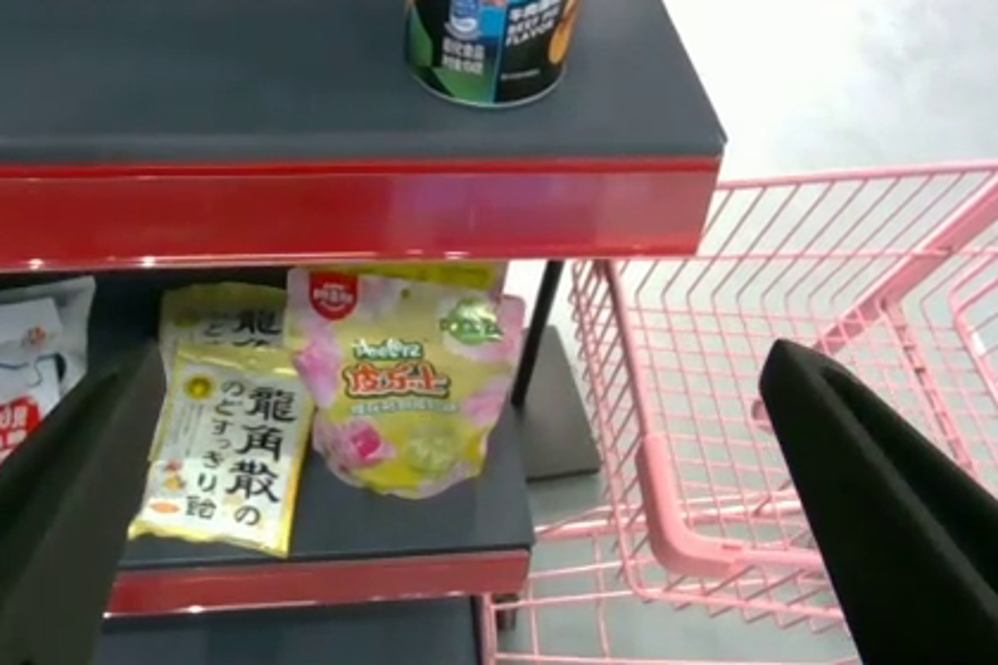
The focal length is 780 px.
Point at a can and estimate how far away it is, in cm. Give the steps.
Position in the image: (488, 13)
Opposite edges: (407, 36), (571, 36)
Size in pixels = 571 − 407 = 164 px
Physical size ≈ 6.1 cm
Depth = focal length × physical size ÷ size in pixels = 780 × 6.1 ÷ 164 = 29.0 cm
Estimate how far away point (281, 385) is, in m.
0.700
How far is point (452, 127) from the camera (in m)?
0.292
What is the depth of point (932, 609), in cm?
8.8
